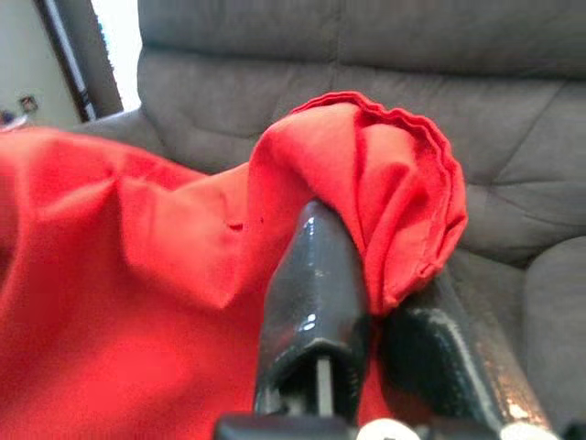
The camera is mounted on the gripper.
lens-to-pixel (237, 297) distance:
10 centimetres.
pixel (160, 249) range from camera:
11 centimetres.
closest between pixel (364, 263) and pixel (530, 223):
Pixel (364, 263).
pixel (525, 132) depth value:
64 centimetres.
d(pixel (525, 132), pixel (237, 297)):
70 centimetres.
depth at pixel (541, 273):
61 centimetres.
pixel (579, 230) depth value:
62 centimetres.
